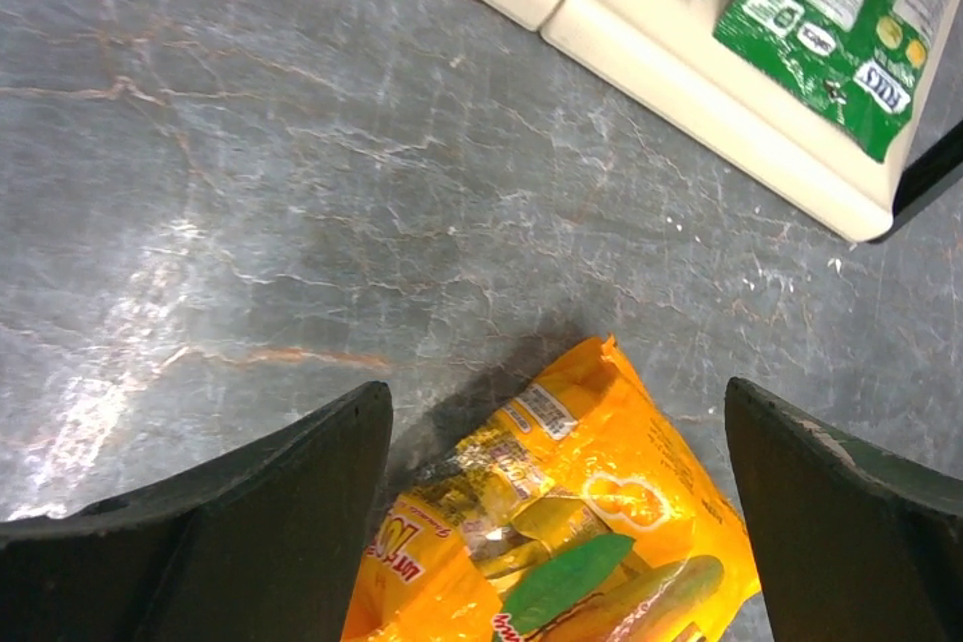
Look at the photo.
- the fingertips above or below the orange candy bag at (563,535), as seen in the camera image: Above.
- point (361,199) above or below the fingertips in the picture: Above.
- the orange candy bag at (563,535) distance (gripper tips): 10.4 cm.
